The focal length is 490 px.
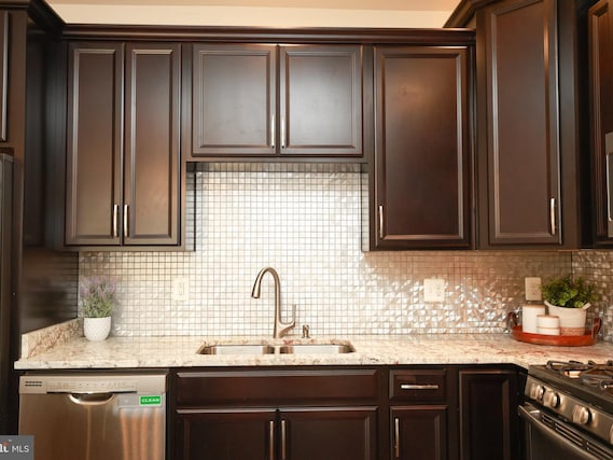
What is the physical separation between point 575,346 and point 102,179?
2371 millimetres

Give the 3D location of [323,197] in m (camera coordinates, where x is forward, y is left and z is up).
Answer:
(2.70, -0.09, 0.18)

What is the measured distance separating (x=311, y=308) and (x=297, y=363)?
63 centimetres

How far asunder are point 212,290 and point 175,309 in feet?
0.74

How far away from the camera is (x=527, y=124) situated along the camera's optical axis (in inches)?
88.7

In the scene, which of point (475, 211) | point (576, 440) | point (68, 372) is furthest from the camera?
point (475, 211)

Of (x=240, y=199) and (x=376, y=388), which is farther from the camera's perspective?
(x=240, y=199)

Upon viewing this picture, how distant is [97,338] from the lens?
247 cm

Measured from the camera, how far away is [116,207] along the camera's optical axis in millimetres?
2321

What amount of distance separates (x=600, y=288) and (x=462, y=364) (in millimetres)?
977

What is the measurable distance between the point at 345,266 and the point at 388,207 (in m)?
0.48

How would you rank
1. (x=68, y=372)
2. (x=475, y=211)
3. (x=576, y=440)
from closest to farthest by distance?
1. (x=576, y=440)
2. (x=68, y=372)
3. (x=475, y=211)

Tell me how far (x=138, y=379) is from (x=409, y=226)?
4.59ft

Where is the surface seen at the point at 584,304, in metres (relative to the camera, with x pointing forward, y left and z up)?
(2.36, -1.33, -0.36)

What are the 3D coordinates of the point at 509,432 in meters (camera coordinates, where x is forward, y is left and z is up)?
(2.06, -0.85, -0.85)

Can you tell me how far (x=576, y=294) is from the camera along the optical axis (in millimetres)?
2378

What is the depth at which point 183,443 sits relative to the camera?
203 centimetres

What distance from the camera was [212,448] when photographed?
2.04 metres

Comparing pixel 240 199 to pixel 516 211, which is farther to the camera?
pixel 240 199

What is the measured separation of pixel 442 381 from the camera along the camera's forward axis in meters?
2.08

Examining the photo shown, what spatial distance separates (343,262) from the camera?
8.86 feet

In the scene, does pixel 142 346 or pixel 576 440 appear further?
pixel 142 346

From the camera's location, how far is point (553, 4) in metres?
2.21
